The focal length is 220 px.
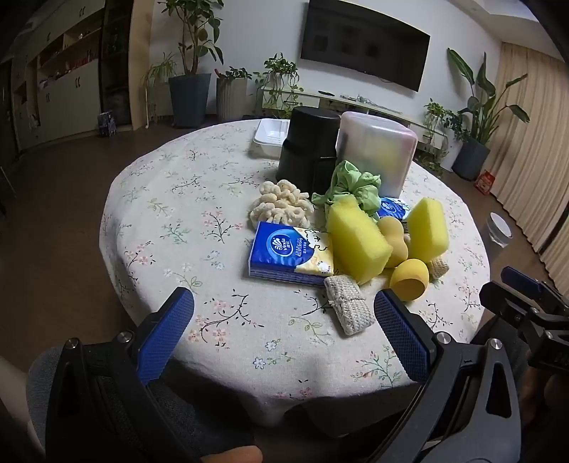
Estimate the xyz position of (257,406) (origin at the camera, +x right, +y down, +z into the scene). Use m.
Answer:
(-0.019, 0.133, 0.124)

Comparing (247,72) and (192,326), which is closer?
(192,326)

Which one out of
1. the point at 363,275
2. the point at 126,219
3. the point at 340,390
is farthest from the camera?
the point at 126,219

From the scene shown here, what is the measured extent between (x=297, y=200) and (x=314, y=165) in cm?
7.2

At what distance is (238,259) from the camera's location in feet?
0.69

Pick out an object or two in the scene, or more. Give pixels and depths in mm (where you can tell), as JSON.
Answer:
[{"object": "white tray", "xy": [270, 137]}, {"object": "black canister", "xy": [307, 146], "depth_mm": 275}, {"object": "round table", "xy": [159, 199], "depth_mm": 274}, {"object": "blue tissue pack", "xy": [288, 253], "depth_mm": 187}, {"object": "fluffy cream scrubber", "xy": [280, 205], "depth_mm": 236}]

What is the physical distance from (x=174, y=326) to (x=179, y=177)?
0.970 feet

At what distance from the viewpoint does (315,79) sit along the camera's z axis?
1811 millimetres

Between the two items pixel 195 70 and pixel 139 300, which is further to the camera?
pixel 195 70

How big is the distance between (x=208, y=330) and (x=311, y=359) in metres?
0.08

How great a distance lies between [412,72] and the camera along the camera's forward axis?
5.218 feet

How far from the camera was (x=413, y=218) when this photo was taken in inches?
8.78

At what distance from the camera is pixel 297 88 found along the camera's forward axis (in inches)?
65.71

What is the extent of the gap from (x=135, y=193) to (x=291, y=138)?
0.24 meters

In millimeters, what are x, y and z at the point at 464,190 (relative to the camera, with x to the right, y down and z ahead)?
(1943, -401, 1736)

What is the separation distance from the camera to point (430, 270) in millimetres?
199

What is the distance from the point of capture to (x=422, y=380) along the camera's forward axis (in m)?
0.05

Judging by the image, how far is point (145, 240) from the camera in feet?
0.71
